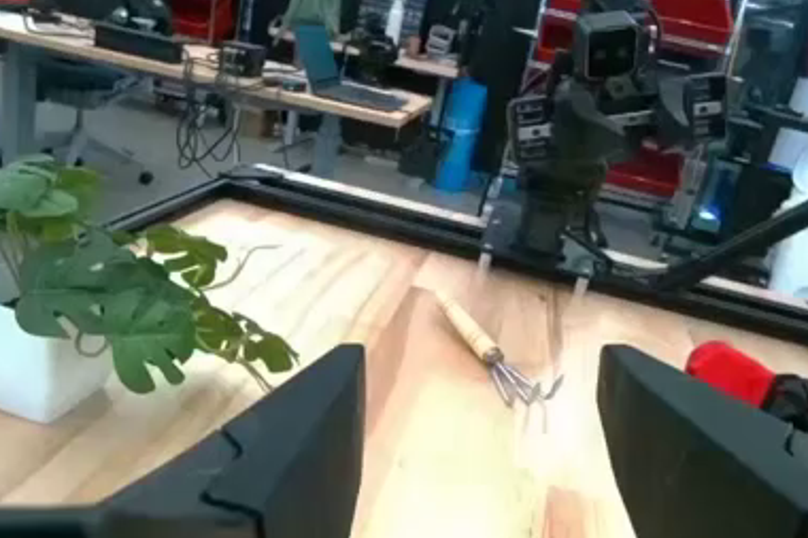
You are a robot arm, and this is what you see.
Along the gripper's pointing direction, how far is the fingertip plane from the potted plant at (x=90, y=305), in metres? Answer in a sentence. The fingertips would draw level with the potted plant at (x=90, y=305) after a forward move of 0.19 m.
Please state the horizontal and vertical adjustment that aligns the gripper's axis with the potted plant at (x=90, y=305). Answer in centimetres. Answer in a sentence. The in-plane displacement from the gripper axis to the potted plant at (x=90, y=305) amounts to 16 cm left and 7 cm down.
